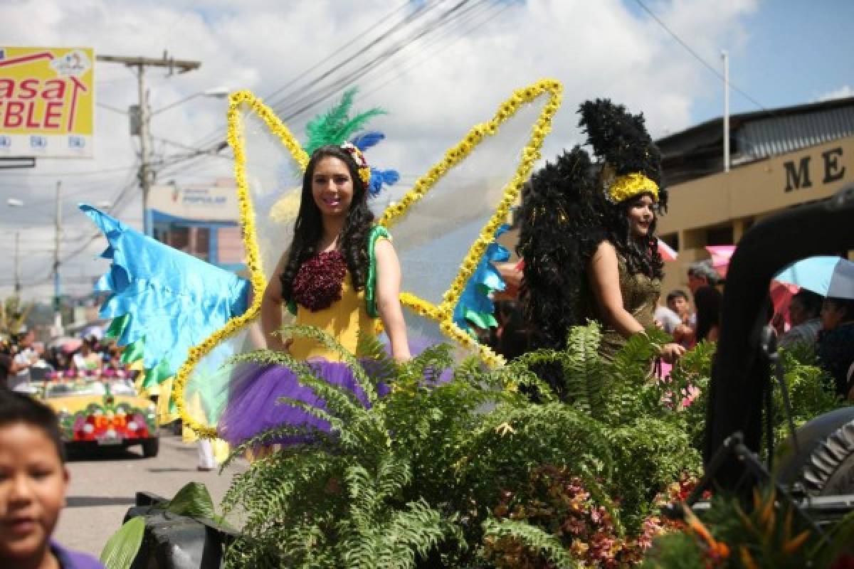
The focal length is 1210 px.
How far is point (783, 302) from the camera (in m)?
9.703
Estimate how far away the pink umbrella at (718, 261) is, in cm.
1085.2
